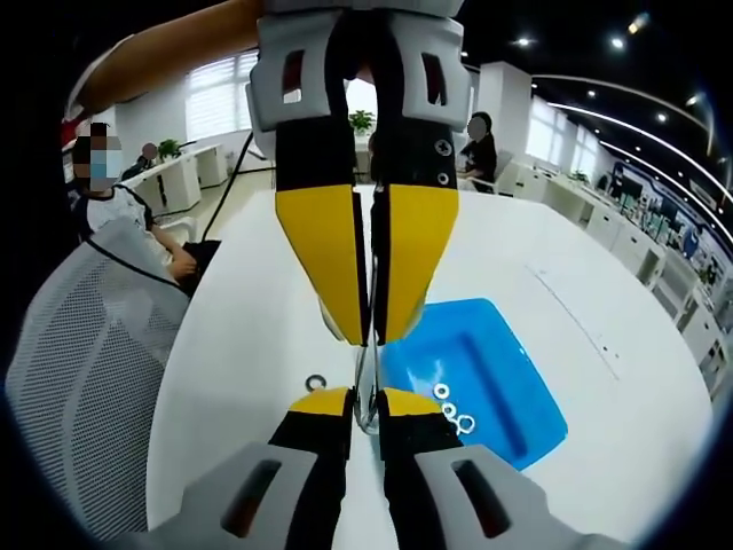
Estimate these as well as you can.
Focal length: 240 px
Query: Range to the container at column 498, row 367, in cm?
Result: Approx. 21 centimetres.
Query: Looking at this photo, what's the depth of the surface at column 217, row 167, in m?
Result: Approx. 3.12 metres.
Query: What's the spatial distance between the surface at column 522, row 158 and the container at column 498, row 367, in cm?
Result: Approx. 492 centimetres.
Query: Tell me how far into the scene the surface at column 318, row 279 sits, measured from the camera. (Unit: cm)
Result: Approx. 7 centimetres.
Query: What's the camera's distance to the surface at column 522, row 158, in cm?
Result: Approx. 349 centimetres.
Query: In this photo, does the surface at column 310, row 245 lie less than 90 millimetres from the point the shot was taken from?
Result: Yes.
